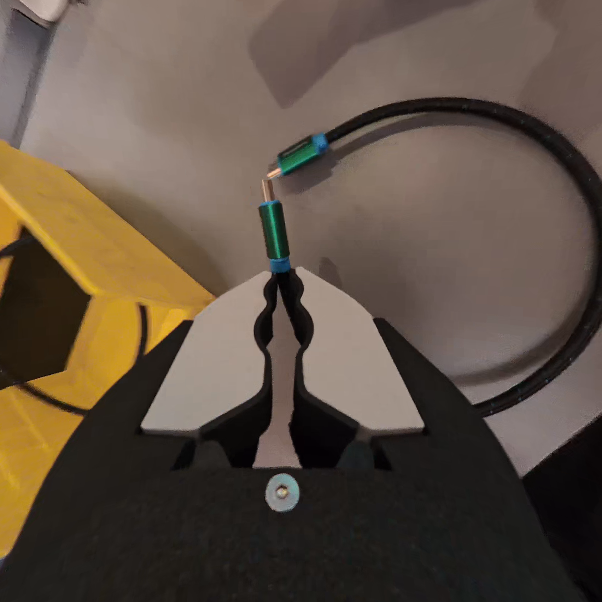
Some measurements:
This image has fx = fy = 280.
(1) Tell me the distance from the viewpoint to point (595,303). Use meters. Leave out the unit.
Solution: 0.139
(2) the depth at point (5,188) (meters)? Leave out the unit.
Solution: 0.163
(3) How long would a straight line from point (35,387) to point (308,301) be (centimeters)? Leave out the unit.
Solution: 33.0
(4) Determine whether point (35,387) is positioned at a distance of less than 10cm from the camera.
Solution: No
